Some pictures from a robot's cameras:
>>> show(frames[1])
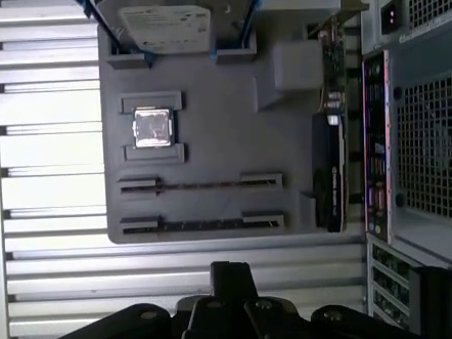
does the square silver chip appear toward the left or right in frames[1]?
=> Left
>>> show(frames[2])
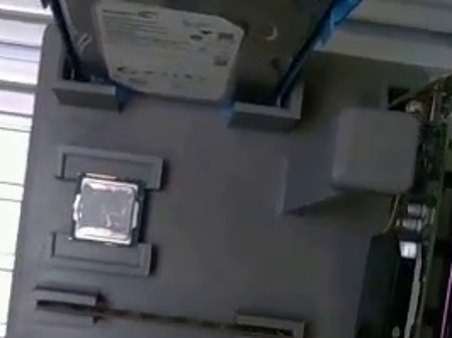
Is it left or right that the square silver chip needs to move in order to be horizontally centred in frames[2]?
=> Right
